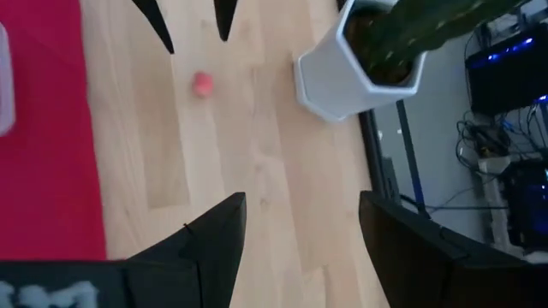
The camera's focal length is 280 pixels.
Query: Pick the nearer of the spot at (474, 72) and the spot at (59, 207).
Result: the spot at (59, 207)
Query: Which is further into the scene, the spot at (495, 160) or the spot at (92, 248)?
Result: the spot at (495, 160)
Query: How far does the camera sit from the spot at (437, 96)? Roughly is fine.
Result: 1.9 metres
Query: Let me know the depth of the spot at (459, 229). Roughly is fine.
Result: 1.8 metres
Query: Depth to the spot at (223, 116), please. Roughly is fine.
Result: 0.4 metres
